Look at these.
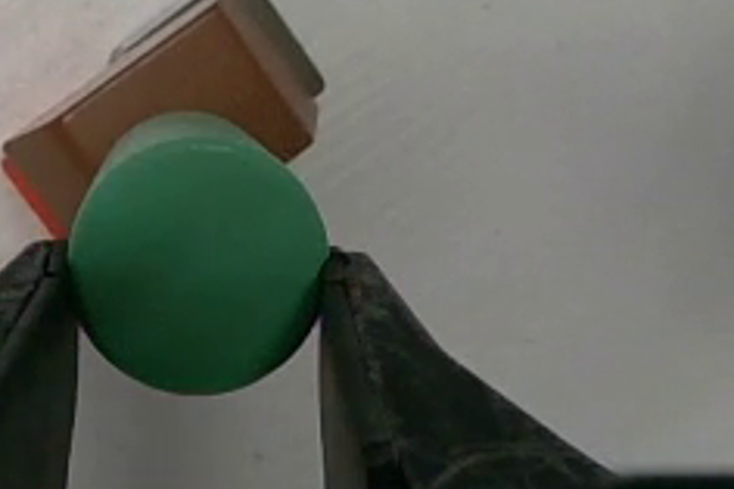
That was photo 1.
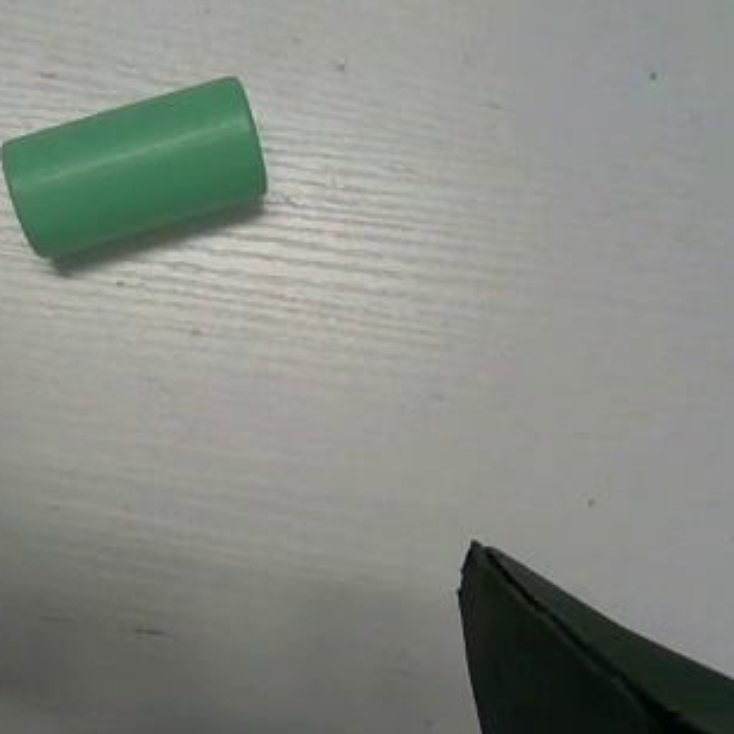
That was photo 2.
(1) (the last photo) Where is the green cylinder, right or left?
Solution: Left
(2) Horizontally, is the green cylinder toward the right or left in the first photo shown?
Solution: Left
